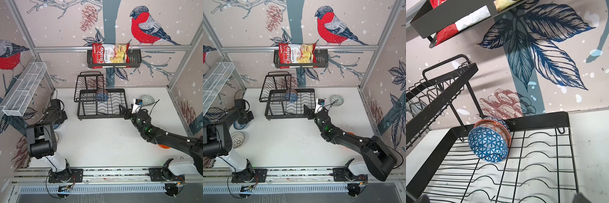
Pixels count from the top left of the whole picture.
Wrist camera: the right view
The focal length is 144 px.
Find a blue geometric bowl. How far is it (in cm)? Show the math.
Position in the image: (488, 145)
Opposite edges: (472, 129), (502, 159)
Size in pixels = √((502 − 472)² + (159 − 129)²) = 42 px
True size ≈ 11.4 cm
Distance from the camera = focal length × true size ÷ size in pixels = 144 × 11.4 ÷ 42 = 39.1 cm
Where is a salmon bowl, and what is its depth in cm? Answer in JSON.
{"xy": [492, 124], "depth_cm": 38.0}
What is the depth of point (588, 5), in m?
0.35
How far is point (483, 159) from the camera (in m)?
0.41
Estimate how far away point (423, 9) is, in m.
0.37
